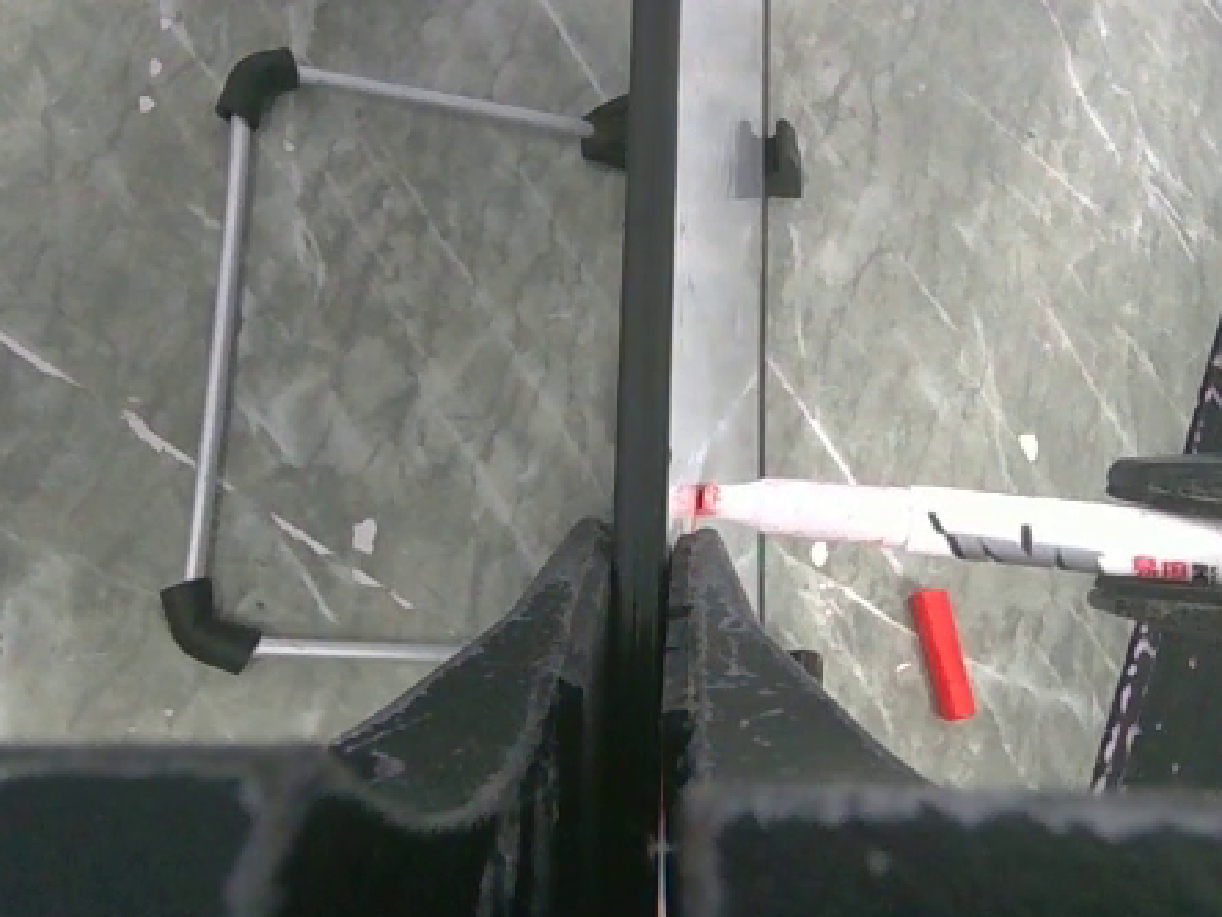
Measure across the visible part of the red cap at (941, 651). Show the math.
True span ≈ 4.1 cm
Endpoints: (926, 591), (959, 719)
Apparent span = √((959 - 926)² + (719 - 591)²) = 132 px
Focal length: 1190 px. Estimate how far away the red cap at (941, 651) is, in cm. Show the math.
Distance = focal length × true span / apparent span = 1190 × 4.1 / 132 = 37.0 cm
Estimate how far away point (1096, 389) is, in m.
0.458
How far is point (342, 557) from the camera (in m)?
0.294
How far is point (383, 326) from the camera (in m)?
0.314
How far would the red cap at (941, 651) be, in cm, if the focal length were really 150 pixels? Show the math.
Distance = focal length × true span / apparent span = 150 × 4.1 / 132 = 4.7 cm
